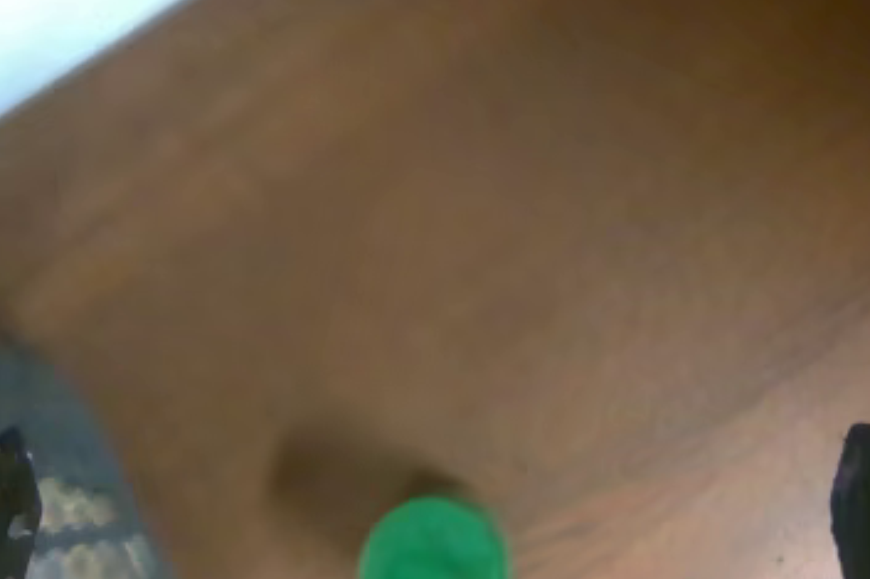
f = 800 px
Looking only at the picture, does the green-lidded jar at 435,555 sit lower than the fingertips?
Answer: Yes.
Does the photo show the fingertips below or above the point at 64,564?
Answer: The fingertips appear above the point at 64,564 in the photo.
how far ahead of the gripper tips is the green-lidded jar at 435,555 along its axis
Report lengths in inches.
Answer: Estimated 6.8 in.
